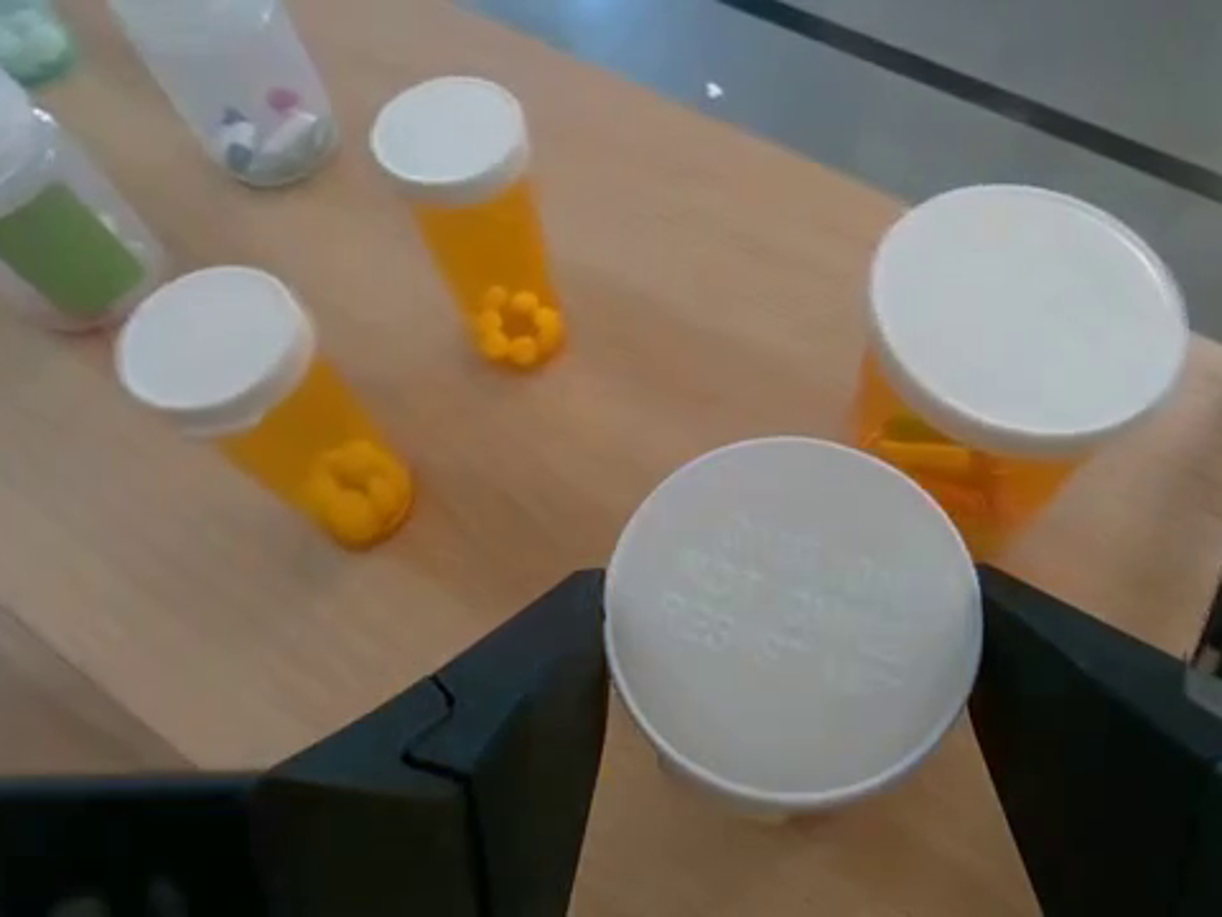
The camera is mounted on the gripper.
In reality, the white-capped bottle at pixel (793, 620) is 4.3 centimeters wide.
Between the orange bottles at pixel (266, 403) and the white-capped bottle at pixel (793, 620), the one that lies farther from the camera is the orange bottles.
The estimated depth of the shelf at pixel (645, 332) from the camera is 18.9 centimeters.
